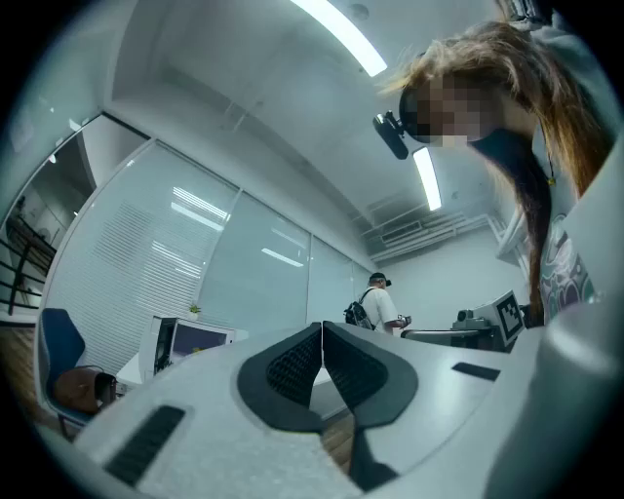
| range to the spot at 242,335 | 0.7 m |
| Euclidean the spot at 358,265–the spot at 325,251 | 1.0 m |
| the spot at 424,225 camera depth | 2.8 m |
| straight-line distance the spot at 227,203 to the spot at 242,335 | 1.2 m |
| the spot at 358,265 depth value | 2.9 m |
